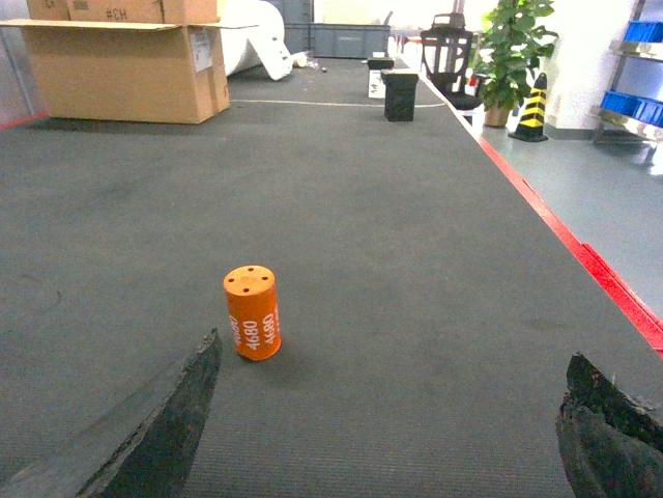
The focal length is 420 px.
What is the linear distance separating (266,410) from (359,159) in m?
0.692

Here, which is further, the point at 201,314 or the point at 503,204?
the point at 503,204

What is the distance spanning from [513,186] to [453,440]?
0.620 meters

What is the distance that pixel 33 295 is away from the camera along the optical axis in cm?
47.4

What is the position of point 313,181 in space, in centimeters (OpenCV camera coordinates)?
(-5.1, -15.1, 81.2)

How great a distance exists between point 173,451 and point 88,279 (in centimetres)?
50.3

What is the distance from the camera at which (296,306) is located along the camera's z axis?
46.3 cm

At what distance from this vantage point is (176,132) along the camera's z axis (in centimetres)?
109.4

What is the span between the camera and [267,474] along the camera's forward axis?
0.302m

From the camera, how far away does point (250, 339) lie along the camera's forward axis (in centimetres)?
37.6

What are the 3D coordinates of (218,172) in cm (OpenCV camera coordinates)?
(-24.5, -17.4, 84.0)

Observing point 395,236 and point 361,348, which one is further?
point 395,236

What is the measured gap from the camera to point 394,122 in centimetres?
122.9

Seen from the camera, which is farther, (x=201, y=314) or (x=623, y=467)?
(x=201, y=314)

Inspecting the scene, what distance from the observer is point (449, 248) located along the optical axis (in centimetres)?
59.1

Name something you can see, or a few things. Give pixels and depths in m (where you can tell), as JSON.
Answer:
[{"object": "orange cap", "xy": [252, 312], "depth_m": 0.360}, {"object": "plant", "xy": [510, 52]}, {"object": "striped cone", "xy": [534, 107]}]

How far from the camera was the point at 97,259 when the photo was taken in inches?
21.40

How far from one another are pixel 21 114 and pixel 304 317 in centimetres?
126.4
